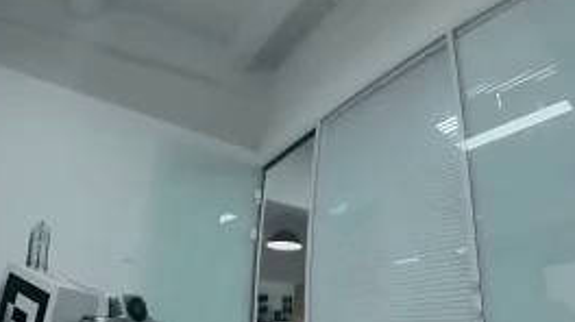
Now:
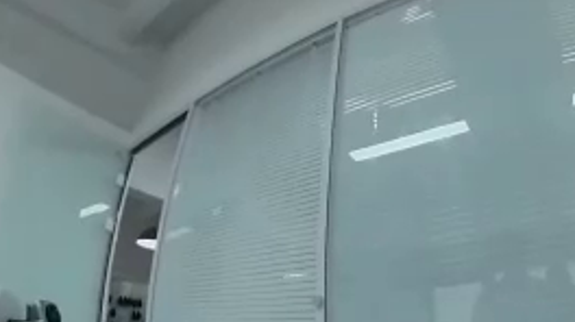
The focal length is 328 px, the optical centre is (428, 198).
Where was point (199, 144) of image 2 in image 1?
[332, 158]
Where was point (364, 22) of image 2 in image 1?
[473, 30]
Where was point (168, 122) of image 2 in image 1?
[296, 140]
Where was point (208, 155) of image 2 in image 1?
[343, 166]
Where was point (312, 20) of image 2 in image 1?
[419, 33]
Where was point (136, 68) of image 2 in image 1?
[251, 94]
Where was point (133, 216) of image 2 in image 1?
[272, 224]
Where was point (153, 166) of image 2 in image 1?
[288, 180]
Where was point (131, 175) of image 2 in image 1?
[267, 189]
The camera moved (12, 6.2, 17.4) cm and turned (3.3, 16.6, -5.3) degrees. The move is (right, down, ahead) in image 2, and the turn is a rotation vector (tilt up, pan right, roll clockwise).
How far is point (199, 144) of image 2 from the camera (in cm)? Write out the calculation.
In image 1: (332, 158)
Lens distortion: too large to triangulate
Depth ≈ 148.8 cm
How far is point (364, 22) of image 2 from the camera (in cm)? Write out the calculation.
In image 1: (473, 30)
Lens distortion: too large to triangulate
Depth ≈ 128.9 cm
